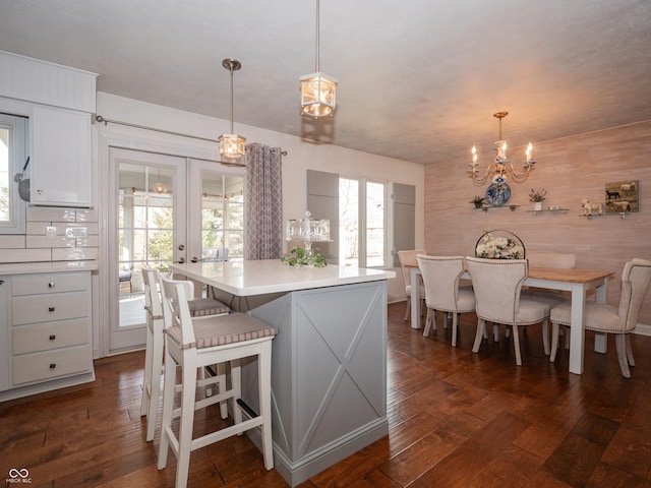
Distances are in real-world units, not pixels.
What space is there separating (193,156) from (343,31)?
215 cm

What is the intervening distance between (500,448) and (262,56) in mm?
2997

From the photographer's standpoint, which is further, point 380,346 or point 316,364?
point 380,346

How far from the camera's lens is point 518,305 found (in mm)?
2949

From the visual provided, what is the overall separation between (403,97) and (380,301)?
220 cm

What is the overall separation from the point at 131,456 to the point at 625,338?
378 centimetres

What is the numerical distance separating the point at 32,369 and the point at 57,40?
2.35 meters

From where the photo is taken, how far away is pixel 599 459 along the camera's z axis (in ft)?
5.47

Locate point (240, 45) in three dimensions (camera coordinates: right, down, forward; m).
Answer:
(-0.61, -1.42, 2.29)

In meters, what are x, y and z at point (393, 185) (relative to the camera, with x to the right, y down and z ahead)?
(1.16, -1.00, 5.51)

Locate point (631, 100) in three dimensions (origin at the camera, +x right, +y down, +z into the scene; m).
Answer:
(3.00, -1.41, 3.15)

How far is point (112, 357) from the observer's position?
10.2 feet

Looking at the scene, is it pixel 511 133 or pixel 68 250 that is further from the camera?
pixel 511 133

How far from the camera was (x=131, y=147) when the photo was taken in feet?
10.3

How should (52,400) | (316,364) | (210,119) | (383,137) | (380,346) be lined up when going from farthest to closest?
(383,137)
(210,119)
(52,400)
(380,346)
(316,364)

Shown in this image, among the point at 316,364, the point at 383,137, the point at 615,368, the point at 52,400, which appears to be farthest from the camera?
the point at 383,137

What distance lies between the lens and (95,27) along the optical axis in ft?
6.93

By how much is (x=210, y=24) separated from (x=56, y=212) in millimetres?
2075

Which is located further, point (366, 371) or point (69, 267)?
point (69, 267)

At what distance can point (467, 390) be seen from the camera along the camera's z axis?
7.95 ft

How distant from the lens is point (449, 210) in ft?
18.6

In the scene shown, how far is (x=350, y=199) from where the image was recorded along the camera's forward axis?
5.15 metres

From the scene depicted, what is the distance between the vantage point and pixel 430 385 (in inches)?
98.7
